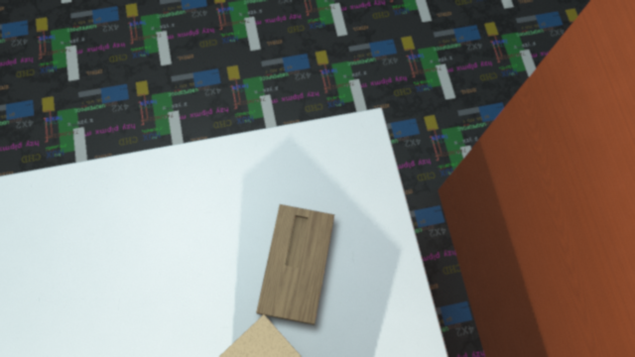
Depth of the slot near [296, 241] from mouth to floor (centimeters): 1 centimeter
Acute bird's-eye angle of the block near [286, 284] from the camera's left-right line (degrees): 79°
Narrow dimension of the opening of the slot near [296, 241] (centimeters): 2 centimeters
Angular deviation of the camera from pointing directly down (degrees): 18°
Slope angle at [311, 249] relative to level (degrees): 0°
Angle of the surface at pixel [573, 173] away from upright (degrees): 0°
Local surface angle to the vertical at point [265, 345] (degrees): 90°
